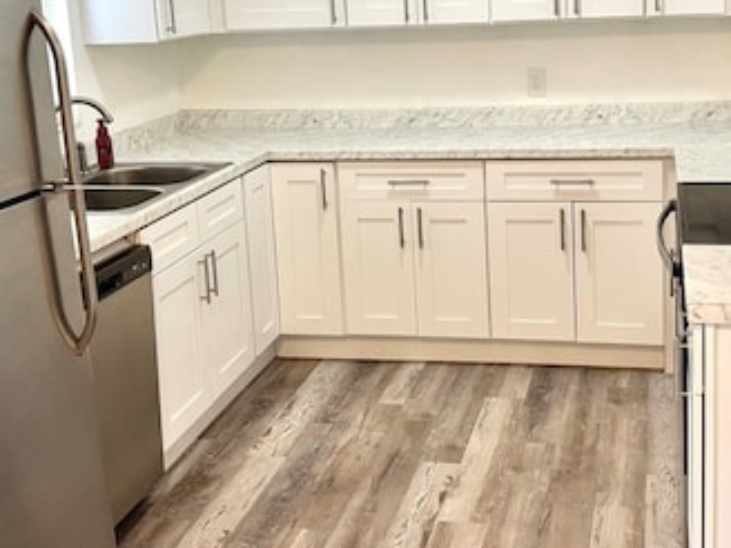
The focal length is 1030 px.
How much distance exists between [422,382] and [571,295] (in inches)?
26.4

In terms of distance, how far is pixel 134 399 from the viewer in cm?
306

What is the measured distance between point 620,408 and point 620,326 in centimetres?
37

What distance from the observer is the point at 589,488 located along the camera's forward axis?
10.3 feet

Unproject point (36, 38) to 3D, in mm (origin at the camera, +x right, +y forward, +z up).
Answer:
(-689, 2175, 495)

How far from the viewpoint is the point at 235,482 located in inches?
132

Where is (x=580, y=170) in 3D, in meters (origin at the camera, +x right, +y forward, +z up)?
(0.80, 3.80, 0.39)

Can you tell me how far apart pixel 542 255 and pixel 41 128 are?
2216 mm

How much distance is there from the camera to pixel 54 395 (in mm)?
2329

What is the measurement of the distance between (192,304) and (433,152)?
109 centimetres

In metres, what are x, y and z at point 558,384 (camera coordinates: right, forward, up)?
(0.74, 3.96, -0.42)

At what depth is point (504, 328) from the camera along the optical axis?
4078 mm

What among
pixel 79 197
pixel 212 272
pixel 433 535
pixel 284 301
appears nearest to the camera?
pixel 79 197

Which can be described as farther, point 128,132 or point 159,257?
point 128,132

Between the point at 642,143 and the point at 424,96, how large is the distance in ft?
3.70

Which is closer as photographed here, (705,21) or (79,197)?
(79,197)

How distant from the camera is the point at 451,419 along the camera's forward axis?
3.71 metres

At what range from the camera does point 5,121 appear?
2100mm

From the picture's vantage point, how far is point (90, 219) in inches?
119

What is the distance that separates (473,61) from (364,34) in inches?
19.9

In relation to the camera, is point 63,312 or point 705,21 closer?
point 63,312

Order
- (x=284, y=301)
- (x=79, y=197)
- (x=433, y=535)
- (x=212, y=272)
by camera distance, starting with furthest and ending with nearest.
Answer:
(x=284, y=301) → (x=212, y=272) → (x=433, y=535) → (x=79, y=197)

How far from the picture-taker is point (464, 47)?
443 cm
